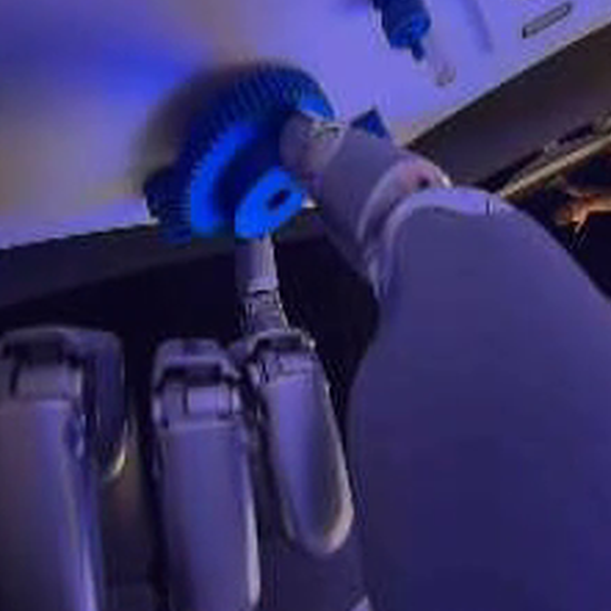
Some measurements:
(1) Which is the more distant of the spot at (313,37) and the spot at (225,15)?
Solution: The spot at (313,37).
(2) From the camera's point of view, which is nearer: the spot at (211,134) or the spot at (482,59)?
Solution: The spot at (211,134).
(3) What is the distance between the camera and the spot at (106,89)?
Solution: Roughly 9.1 centimetres.
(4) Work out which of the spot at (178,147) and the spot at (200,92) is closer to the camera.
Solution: The spot at (200,92).
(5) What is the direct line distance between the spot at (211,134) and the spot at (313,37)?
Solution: Roughly 4.1 centimetres.
